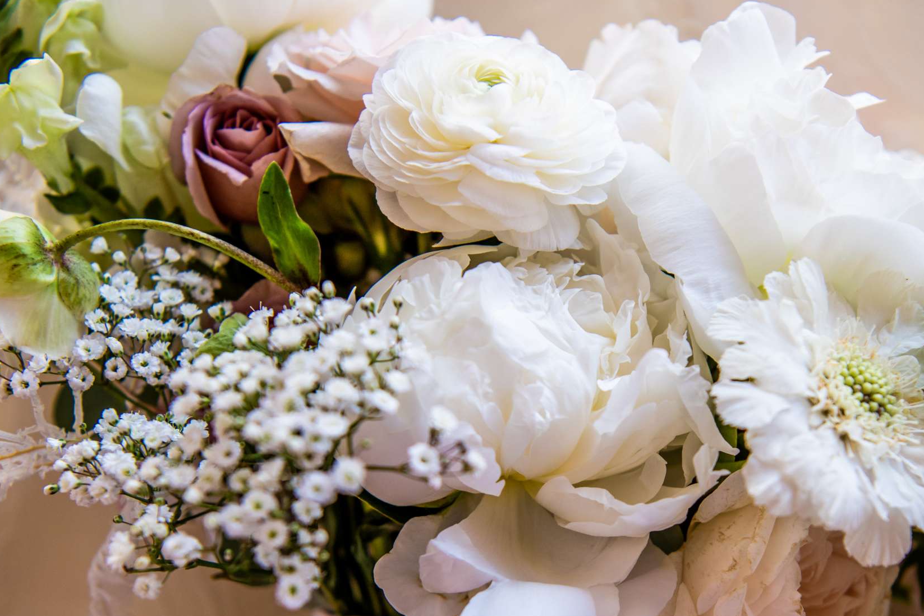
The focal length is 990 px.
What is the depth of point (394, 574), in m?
0.260
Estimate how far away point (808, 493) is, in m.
0.228
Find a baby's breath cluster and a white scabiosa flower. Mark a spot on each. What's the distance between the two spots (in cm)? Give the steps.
Baby's breath cluster: at (249, 441), depth: about 23.9 cm
White scabiosa flower: at (841, 413), depth: about 24.4 cm
Gap across the image: about 14.4 cm
Depth gap = 24.4 - 23.9 = 0.5 cm
Total distance = sqrt(gap across the image^2 + depth gap^2) = sqrt(14.4^2 + 0.5^2) = 14.4 cm
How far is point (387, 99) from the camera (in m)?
0.263
